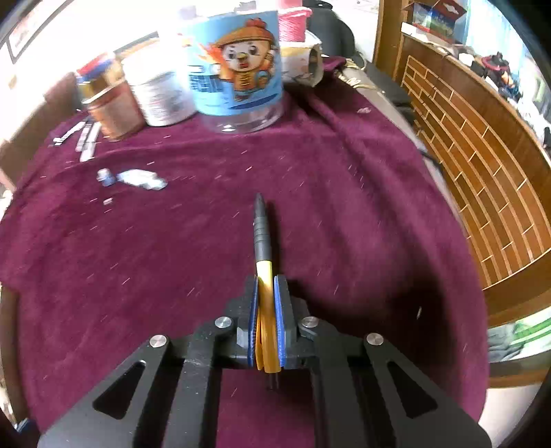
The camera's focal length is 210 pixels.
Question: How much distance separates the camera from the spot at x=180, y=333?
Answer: I'd estimate 121 millimetres.

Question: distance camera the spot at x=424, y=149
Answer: It's roughly 176 millimetres from the lens.

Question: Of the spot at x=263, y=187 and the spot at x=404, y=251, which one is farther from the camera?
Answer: It would be the spot at x=263, y=187.

